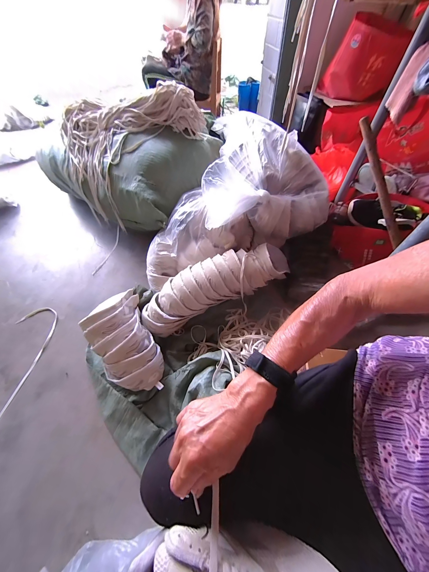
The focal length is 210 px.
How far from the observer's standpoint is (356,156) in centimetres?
94.5

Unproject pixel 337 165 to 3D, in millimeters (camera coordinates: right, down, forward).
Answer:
(641, -624, 1096)

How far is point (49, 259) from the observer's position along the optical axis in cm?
107.3

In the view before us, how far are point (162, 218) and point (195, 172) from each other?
262mm

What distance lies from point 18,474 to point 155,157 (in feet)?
3.516

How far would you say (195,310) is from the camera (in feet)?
2.327

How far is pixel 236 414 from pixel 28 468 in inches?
28.77

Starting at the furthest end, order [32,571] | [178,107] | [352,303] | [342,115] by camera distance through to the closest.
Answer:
[342,115]
[178,107]
[32,571]
[352,303]

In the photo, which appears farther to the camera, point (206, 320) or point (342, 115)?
point (342, 115)

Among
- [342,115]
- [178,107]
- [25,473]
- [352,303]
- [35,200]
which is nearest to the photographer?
[352,303]

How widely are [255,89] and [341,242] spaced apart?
1446mm

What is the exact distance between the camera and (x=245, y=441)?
0.754ft

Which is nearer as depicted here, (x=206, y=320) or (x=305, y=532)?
(x=305, y=532)

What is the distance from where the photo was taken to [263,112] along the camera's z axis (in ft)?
4.936

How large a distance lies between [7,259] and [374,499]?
1.513 m

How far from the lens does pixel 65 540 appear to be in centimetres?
52.0

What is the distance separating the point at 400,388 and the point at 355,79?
1.422m

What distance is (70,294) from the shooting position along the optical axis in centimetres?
90.2

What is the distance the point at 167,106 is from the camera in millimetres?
801

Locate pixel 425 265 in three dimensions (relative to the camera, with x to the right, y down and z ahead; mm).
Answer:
(179, -17, 179)

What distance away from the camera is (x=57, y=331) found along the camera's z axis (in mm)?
818

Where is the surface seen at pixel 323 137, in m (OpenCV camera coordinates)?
(0.593, -0.811, 1.151)

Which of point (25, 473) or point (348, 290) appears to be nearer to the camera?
point (348, 290)
